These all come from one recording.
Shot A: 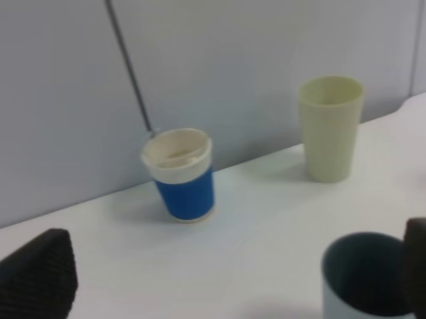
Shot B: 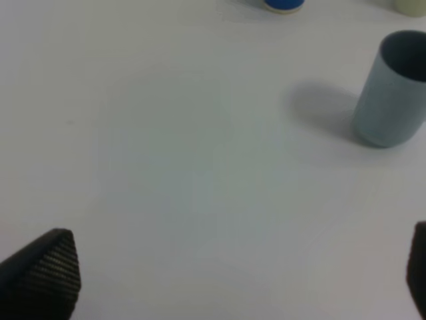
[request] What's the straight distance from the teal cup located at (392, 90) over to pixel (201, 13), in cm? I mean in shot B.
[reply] 28.4
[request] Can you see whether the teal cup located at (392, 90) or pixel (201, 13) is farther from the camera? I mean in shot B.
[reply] pixel (201, 13)
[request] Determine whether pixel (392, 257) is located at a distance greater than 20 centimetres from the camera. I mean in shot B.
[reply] Yes
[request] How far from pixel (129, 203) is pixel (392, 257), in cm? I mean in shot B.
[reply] 23.6
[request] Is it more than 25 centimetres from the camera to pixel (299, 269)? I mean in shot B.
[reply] Yes
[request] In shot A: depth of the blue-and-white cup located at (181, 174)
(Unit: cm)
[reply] 46.2
